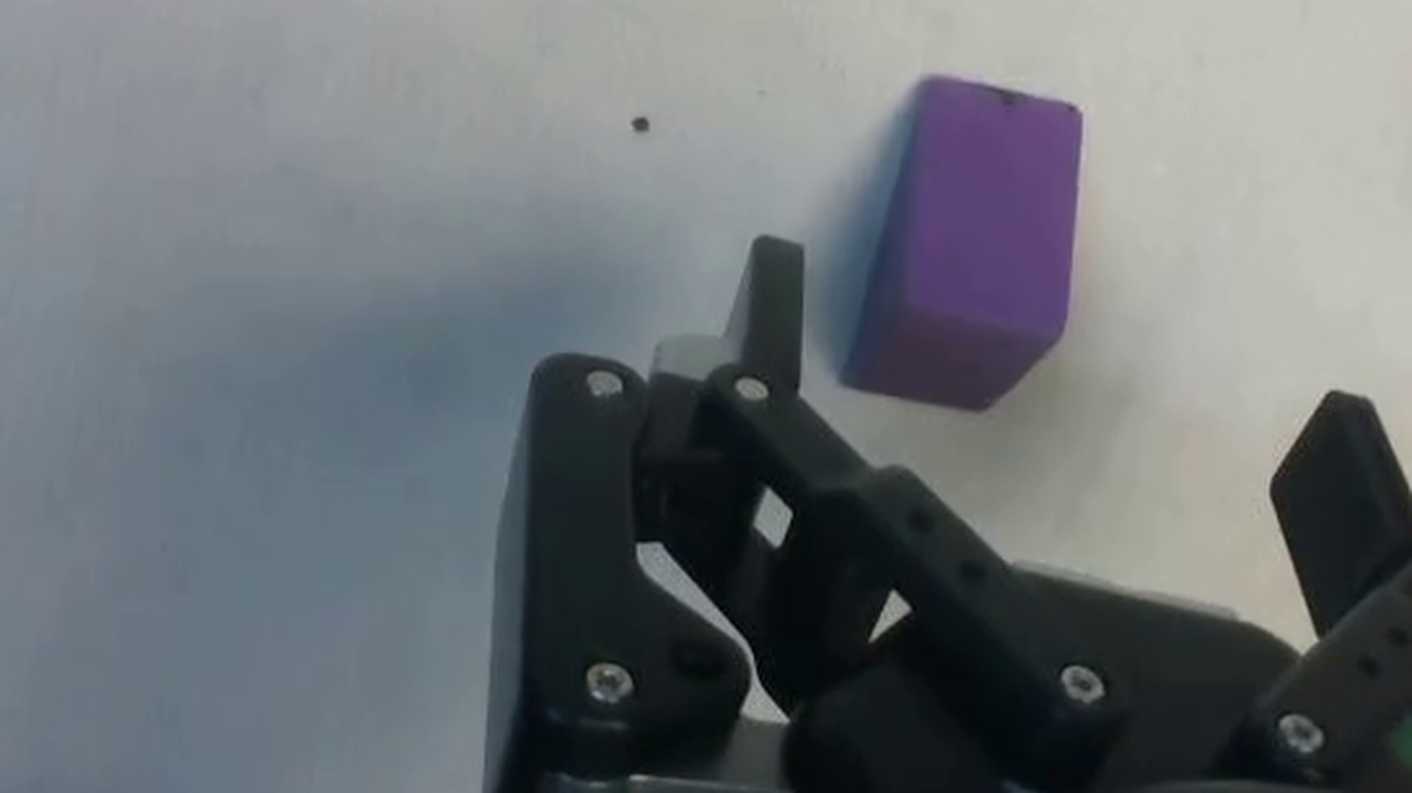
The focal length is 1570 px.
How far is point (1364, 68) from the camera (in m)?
0.270
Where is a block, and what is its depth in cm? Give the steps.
Location: (965, 242)
Edges: (940, 403), (1021, 95)
Size in the image = sqrt((1021 - 940)^2 + (403 - 95)^2) = 318 px
True size ≈ 5.6 cm
Distance from the camera = focal length * true size / size in the image = 1570 * 5.6 / 318 = 27.6 cm
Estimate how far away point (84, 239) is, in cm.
26.4
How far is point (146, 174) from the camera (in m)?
0.259
